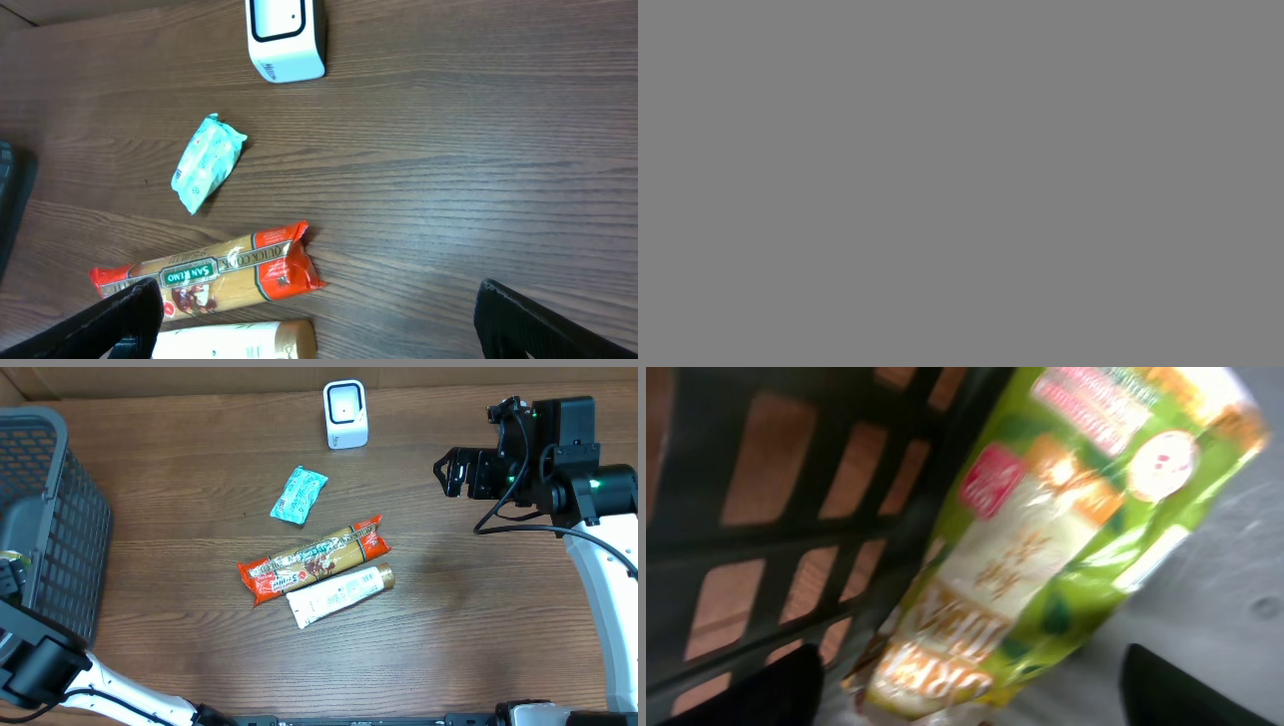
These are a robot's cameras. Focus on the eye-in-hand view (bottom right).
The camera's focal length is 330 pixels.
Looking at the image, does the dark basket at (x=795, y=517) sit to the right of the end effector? No.
